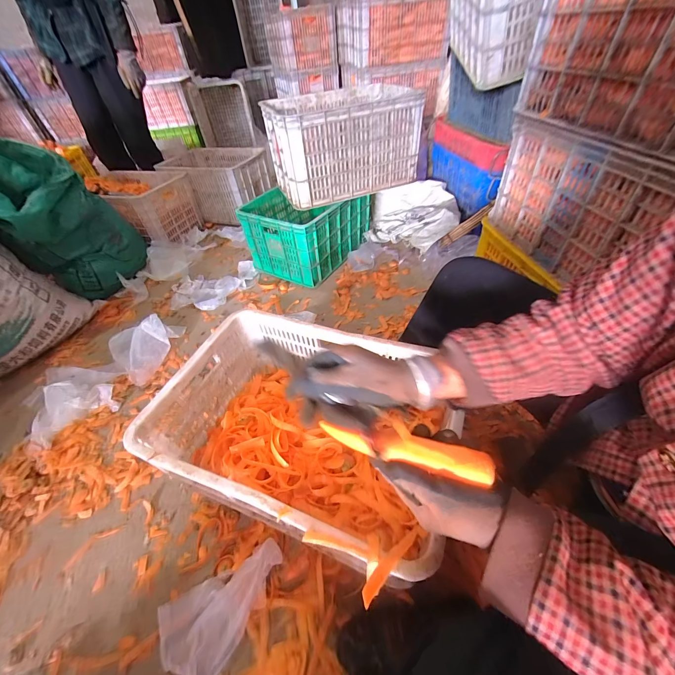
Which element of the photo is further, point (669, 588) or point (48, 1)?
point (48, 1)

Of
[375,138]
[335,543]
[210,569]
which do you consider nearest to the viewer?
[335,543]

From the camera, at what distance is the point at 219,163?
177.1cm

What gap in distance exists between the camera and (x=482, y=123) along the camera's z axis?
3.744 ft

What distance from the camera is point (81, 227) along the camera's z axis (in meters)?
1.030

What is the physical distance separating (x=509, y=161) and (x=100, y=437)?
1.274 metres

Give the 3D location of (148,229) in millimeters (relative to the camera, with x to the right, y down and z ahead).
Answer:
(-852, -489, 1346)

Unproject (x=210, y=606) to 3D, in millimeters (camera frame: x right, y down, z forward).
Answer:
(-218, 464, 514)

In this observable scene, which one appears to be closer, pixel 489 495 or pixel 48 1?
pixel 489 495

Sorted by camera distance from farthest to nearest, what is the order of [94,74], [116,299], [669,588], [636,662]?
[94,74] > [116,299] > [669,588] > [636,662]

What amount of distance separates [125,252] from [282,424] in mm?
1094

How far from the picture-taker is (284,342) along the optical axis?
71.2 cm

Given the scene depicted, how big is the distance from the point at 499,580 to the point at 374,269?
1.087m

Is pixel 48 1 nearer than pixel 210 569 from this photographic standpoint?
No

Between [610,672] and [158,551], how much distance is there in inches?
28.67

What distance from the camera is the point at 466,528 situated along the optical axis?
26.0cm

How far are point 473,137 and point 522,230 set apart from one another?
662 mm

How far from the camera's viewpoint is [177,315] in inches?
44.43

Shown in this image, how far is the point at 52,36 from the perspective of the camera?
1214 mm

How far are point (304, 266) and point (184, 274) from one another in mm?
571

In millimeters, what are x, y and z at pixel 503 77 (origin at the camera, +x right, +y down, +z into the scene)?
(486, -761, 873)

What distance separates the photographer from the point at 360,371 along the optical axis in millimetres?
308

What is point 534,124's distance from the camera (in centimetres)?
64.1
